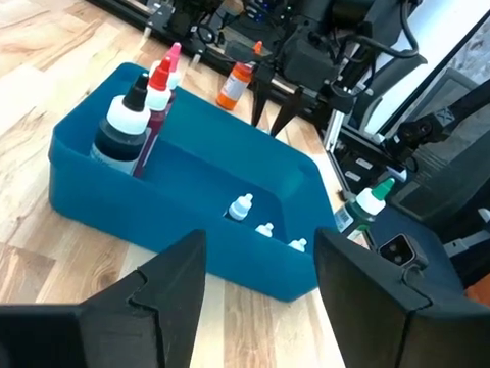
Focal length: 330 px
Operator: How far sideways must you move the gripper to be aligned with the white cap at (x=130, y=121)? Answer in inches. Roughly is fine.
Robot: 3 inches to the left, roughly.
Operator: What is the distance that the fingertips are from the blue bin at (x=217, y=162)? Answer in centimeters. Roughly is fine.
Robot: roughly 32 centimeters
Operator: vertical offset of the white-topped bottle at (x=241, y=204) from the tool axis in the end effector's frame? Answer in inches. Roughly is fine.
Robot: It's 3 inches down.
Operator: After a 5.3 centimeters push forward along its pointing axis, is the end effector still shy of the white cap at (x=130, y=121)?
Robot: Yes
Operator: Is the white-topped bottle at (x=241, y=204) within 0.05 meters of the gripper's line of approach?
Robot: No
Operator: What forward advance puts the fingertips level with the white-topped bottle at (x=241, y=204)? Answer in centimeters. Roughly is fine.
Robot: 19 centimeters forward.
